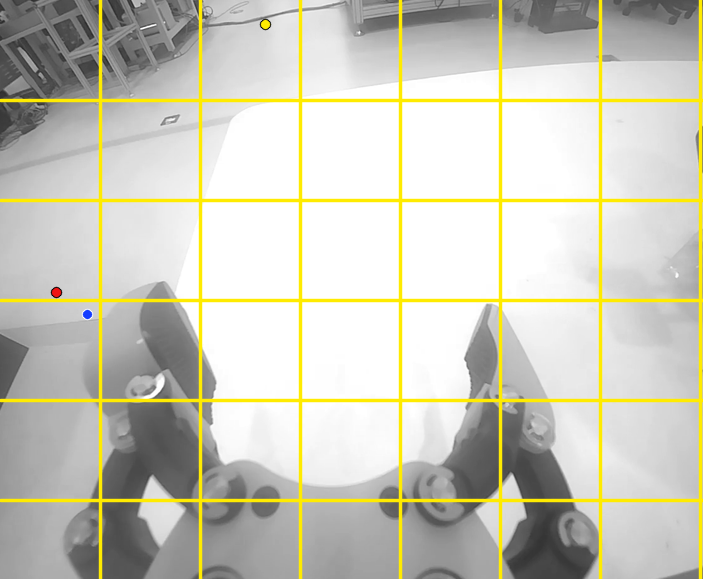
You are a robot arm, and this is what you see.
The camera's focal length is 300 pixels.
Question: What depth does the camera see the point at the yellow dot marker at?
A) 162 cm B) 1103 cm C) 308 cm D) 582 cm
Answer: C) 308 cm

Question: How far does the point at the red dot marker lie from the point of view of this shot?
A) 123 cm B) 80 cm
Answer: A) 123 cm

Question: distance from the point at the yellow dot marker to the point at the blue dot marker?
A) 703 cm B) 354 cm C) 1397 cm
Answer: B) 354 cm

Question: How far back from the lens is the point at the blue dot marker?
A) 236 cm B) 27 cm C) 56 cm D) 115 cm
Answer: D) 115 cm

